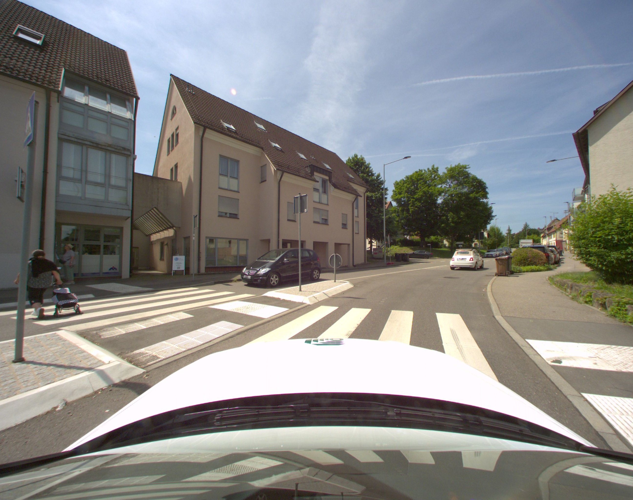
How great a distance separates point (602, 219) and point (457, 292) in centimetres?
429

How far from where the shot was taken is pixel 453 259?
656 inches

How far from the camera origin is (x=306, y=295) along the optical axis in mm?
7078

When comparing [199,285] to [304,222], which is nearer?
[199,285]

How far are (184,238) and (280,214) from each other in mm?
6521

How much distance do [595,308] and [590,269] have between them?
297cm

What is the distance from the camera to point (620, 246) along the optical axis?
20.7ft

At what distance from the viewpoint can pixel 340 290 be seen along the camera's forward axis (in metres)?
8.63

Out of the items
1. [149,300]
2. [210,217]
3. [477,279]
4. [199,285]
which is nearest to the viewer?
[149,300]

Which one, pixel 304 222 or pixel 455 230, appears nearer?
pixel 304 222

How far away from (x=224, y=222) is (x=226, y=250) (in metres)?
1.85

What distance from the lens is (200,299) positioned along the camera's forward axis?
7075 millimetres

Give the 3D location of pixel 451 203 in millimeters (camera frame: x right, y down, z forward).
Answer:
(23501, -8103, 42733)

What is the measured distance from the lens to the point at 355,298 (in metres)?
7.37

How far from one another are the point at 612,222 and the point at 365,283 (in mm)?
7468

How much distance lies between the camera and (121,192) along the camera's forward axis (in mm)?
10912

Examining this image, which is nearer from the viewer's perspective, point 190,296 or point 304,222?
point 190,296

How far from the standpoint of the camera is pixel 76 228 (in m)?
11.2

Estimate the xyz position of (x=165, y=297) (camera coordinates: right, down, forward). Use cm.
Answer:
(-497, 153, 755)

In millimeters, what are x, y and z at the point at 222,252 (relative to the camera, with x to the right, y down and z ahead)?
(-6508, 261, 15707)

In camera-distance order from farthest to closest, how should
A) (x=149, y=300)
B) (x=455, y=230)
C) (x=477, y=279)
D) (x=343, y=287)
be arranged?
(x=455, y=230) > (x=477, y=279) > (x=343, y=287) > (x=149, y=300)

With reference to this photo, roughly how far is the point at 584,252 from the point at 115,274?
19.0m

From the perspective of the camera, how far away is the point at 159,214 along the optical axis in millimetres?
15641
